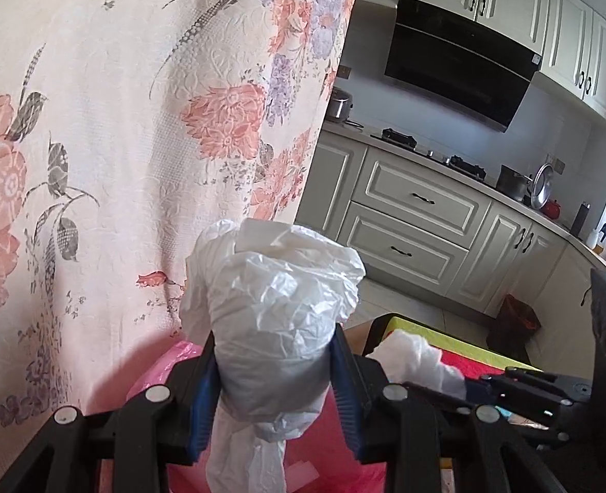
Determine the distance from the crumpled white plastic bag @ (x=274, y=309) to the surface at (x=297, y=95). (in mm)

359 millimetres

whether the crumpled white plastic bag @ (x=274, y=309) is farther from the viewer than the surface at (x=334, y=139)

no

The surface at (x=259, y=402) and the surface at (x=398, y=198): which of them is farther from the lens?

the surface at (x=398, y=198)

